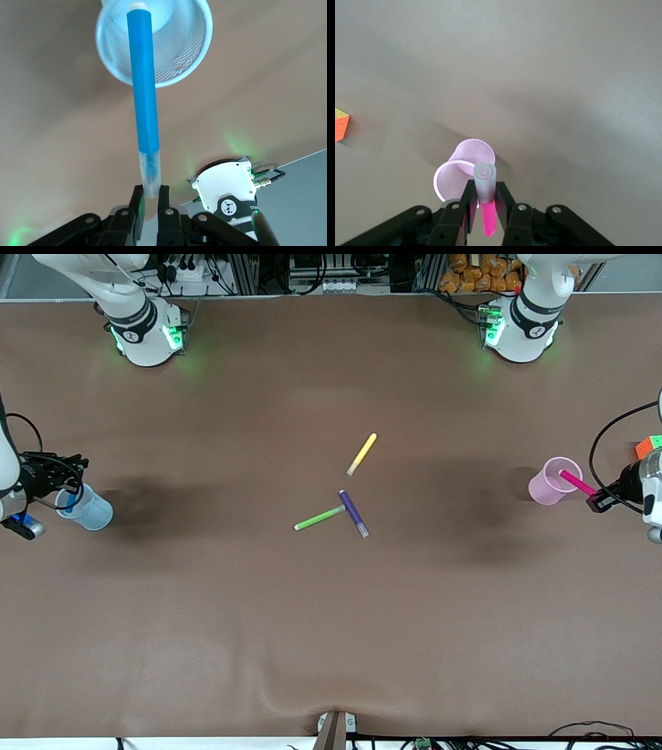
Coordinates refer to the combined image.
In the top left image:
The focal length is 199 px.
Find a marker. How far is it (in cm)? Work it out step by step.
Position in the image: (143, 98)
Endpoints: (134, 101), (156, 100)
Span in pixels = sqrt((156 - 134)^2 + (101 - 100)^2) = 22 px
Actual span: about 1.4 cm
Distance from the camera = focal length * actual span / span in pixels = 199 * 1.4 / 22 = 12.7 cm
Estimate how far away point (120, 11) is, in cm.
20.9
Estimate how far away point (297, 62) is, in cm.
32.9
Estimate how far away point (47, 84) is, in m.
0.27
